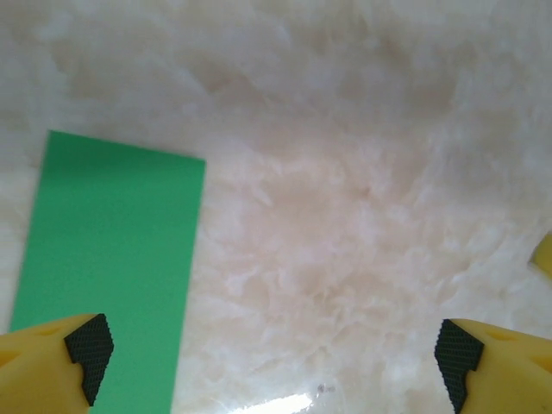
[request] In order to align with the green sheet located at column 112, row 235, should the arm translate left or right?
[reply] Left
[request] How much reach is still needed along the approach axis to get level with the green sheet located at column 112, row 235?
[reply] 11.7cm
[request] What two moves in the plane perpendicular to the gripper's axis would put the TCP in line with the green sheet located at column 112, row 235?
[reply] 10.3cm left, 3.7cm down
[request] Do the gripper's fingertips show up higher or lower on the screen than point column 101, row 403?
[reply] Higher
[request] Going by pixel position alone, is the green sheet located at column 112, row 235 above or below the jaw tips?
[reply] Above
